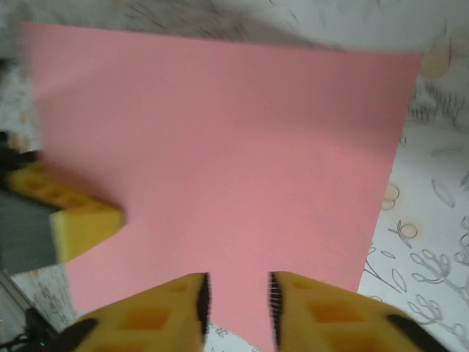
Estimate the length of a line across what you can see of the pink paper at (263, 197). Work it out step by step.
Actual size ≈ 18.5 cm
Opposite edges: (62, 180), (379, 207)
Size in pixels = √((379 - 62)² + (207 - 180)²) = 318 px
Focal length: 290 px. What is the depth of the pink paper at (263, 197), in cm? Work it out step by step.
Distance from the camera = focal length × actual size / size in pixels = 290 × 18.5 / 318 = 16.9 cm
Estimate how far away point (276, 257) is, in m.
0.176
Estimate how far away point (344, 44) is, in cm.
14.3
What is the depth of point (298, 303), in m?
0.069
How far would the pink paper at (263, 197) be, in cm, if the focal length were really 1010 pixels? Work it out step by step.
Distance from the camera = focal length × actual size / size in pixels = 1010 × 18.5 / 318 = 58.8 cm
